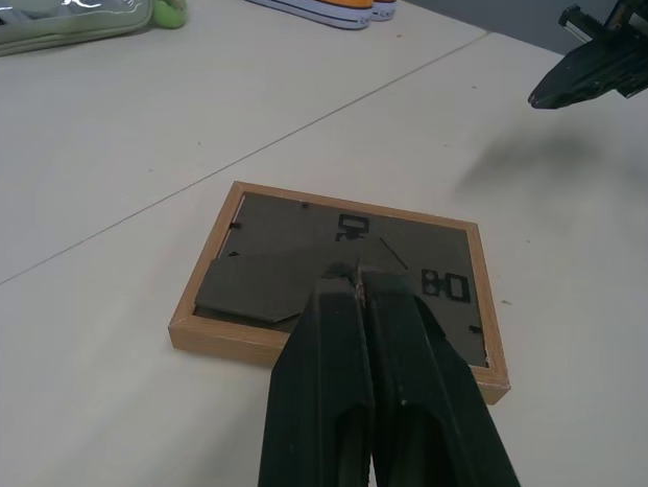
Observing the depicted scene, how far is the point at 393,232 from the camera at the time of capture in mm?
252

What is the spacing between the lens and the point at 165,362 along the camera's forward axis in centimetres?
20.0

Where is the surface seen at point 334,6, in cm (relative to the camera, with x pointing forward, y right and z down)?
(56.1, 1.4, -32.6)

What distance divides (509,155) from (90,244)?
34.5 centimetres

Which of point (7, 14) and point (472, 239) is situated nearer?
point (472, 239)

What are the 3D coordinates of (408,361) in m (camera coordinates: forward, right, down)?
(0.062, 0.013, 0.018)

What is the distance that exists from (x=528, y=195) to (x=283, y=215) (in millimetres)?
210

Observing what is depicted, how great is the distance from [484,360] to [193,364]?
0.467ft

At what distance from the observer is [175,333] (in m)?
0.192

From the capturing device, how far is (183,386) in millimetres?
193

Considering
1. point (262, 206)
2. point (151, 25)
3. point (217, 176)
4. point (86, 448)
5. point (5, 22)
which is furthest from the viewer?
point (151, 25)

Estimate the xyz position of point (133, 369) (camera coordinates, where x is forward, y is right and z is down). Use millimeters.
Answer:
(196, -92, 61)

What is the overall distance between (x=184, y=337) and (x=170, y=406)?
0.031 m

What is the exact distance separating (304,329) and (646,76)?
0.310 metres

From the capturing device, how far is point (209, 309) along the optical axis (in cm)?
19.8

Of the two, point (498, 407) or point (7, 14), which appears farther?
point (7, 14)

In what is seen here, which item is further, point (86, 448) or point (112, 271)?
point (112, 271)

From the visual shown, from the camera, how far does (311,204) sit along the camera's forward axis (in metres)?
0.262

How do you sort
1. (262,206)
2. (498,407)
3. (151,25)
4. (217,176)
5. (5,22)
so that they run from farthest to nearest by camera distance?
(151,25) > (5,22) > (217,176) > (262,206) > (498,407)

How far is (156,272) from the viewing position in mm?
237

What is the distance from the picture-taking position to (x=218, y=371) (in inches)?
7.89

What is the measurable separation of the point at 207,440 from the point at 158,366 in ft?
0.146

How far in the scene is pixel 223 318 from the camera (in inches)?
7.69
